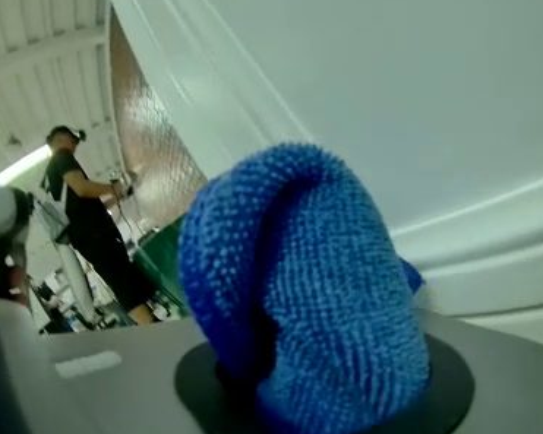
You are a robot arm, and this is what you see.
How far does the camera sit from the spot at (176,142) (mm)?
1379 mm
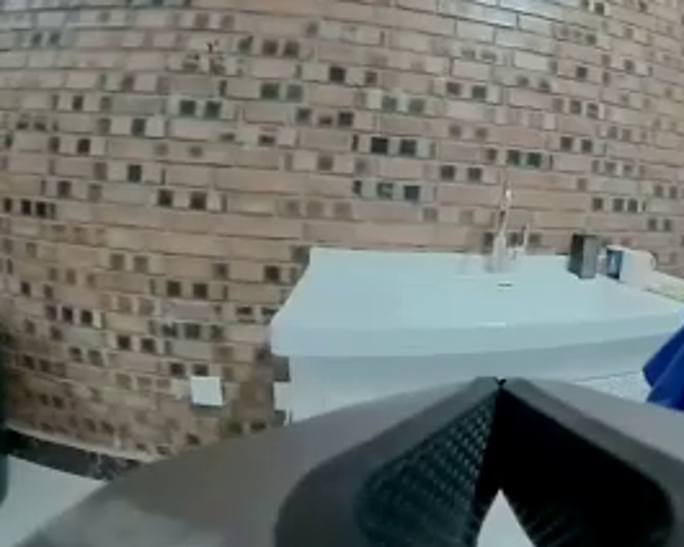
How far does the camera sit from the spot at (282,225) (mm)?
1099 mm
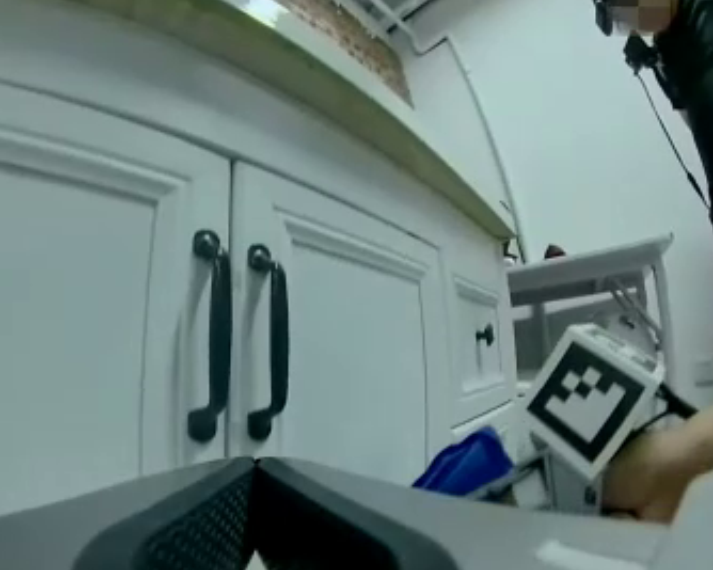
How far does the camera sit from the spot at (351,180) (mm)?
312 mm
